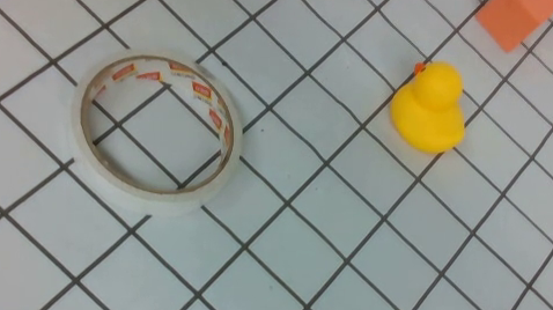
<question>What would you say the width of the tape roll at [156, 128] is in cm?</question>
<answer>Around 9.2 cm, I'd say.</answer>
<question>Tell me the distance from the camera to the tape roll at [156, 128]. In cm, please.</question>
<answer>Somewhere near 38.7 cm.</answer>
